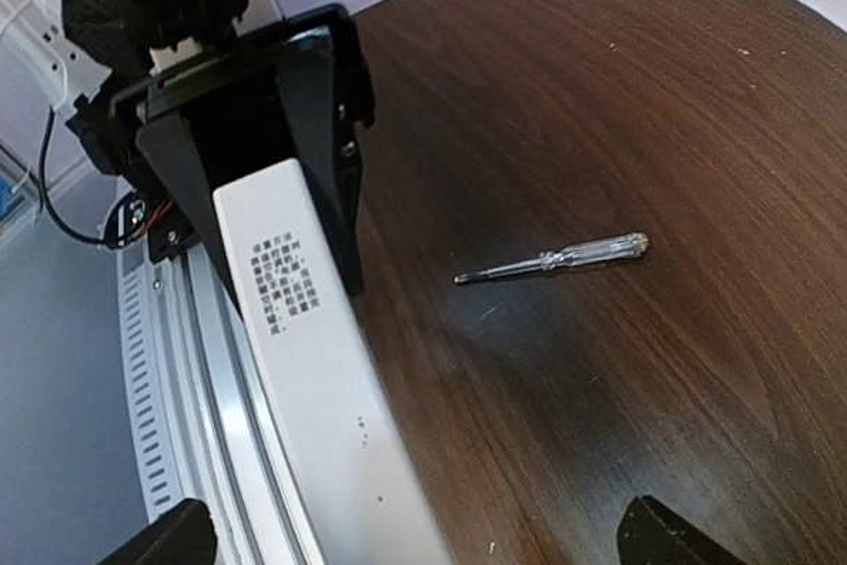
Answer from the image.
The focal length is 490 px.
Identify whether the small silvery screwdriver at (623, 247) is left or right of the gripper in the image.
Right.
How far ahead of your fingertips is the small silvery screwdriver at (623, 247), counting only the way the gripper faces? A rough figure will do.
About 0.22 meters.
